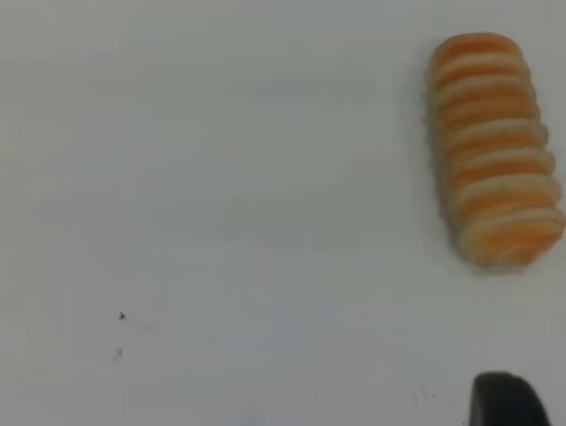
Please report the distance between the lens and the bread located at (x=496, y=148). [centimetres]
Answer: ~51.3 centimetres
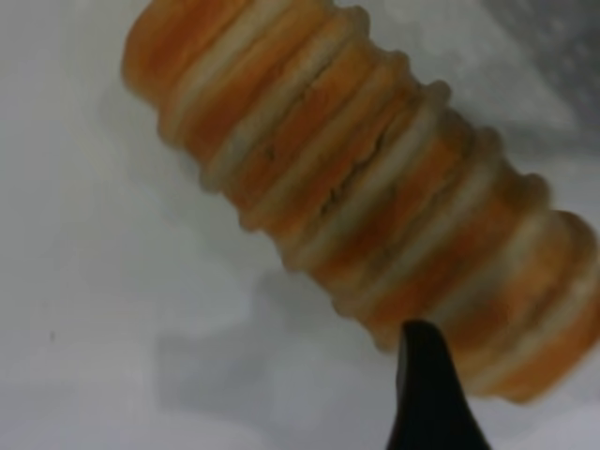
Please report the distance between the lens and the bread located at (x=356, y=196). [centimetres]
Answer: ~14.8 centimetres
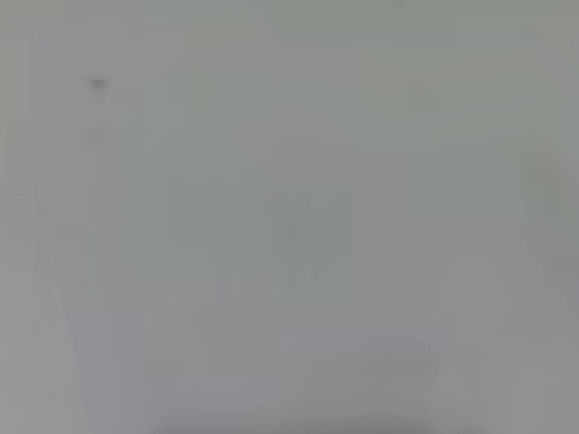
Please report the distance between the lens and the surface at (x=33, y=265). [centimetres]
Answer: ~46.3 centimetres
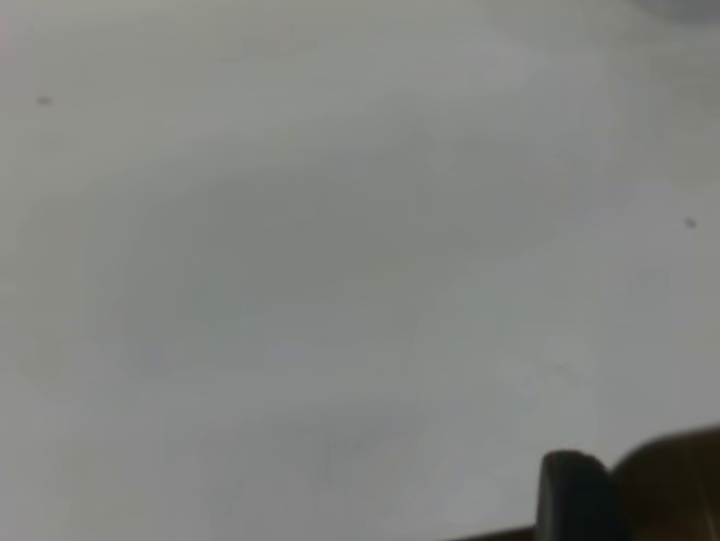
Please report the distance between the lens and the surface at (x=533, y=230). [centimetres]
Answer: ~44.1 centimetres
